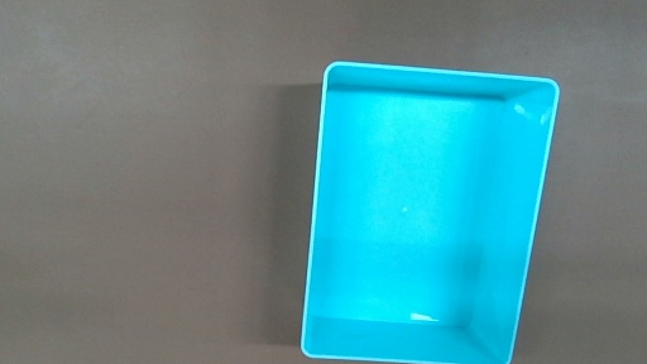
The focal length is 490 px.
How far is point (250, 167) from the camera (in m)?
0.611
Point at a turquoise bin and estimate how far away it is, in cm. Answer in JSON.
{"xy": [431, 162], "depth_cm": 60.5}
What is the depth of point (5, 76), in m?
0.589
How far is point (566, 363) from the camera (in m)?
0.661
